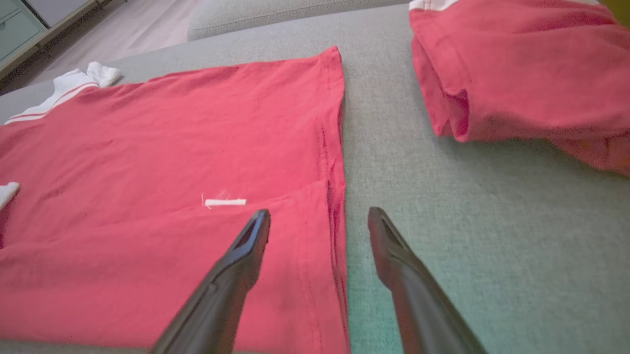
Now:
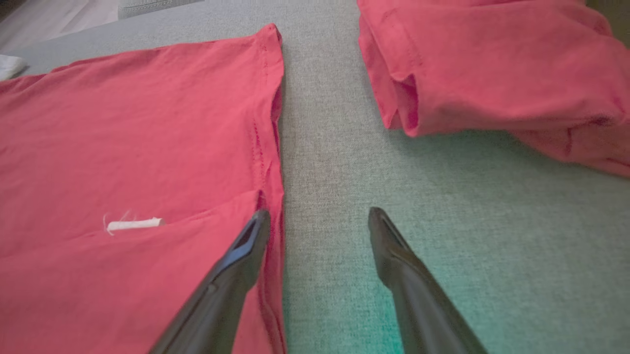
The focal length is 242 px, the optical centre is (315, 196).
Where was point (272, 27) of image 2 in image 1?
[335, 49]
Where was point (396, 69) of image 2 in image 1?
[450, 85]
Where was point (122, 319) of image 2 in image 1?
hidden
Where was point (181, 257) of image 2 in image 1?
hidden
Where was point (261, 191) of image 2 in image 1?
[328, 181]
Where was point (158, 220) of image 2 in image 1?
[244, 200]
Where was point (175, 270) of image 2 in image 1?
hidden
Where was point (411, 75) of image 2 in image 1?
[464, 90]
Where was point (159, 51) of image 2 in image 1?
[238, 67]
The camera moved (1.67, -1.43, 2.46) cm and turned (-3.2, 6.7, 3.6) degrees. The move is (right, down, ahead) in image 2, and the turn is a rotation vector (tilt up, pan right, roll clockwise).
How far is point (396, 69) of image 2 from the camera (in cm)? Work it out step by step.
In image 1: (450, 85)
Lens distortion: small
Without the rotation = (450, 85) rotated by (3.2, -6.7, -3.6) degrees = (411, 68)
Disparity in x = 411 - 396 = 15 px
Pixels from centre = 411 - 315 = 96 px
Depth = (focal length × move right - pixels from centre × move ahead) / disparity = (242 × 1.67 - 96 × 2.46) / 15 = (404.14 - 236.16) / 15 = 167.98 / 15 = 11.2 cm
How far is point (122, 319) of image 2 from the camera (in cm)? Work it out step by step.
In image 1: hidden, so can't triangulate
Depth ≈ 10.5 cm
